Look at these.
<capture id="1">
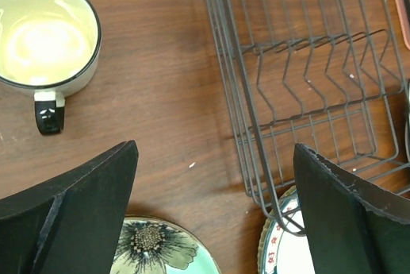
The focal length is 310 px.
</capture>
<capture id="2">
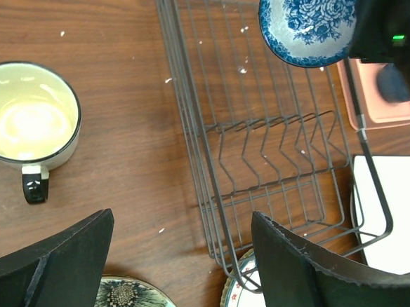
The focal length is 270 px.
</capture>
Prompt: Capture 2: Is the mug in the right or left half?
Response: Left

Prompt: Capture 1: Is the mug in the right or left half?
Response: Left

